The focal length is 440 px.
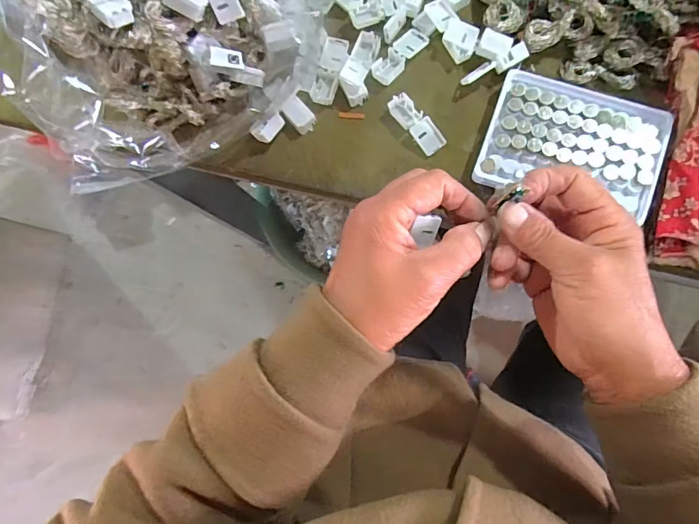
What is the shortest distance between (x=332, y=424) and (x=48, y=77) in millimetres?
362

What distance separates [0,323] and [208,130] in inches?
37.12

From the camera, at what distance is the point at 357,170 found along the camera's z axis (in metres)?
0.353

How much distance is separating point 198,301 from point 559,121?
1013 mm

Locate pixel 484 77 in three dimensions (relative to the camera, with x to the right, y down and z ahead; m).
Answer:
(0.112, -0.152, 0.349)

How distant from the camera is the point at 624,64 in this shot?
0.320 meters

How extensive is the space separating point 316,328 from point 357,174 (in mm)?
162

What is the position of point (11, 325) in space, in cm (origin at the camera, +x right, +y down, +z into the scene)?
(-74.0, 14.1, 104.4)

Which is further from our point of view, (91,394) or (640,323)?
(91,394)

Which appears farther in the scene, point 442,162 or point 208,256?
point 208,256

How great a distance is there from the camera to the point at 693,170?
29.8 cm

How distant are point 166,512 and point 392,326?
15.3 cm

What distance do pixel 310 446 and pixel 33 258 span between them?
1076 mm

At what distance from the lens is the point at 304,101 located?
368 millimetres

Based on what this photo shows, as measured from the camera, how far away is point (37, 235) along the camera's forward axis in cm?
106.2

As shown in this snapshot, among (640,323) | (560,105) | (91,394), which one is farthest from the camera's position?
(91,394)

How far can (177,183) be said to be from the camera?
2.350ft

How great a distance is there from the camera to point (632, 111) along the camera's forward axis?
1.031ft

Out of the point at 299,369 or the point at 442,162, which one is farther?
the point at 442,162

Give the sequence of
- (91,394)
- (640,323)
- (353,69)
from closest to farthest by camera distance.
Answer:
(640,323)
(353,69)
(91,394)

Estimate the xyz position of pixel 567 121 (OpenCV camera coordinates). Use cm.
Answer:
(16.6, -10.7, 31.5)

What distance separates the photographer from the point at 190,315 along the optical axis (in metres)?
1.145

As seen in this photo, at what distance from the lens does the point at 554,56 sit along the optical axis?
344 mm
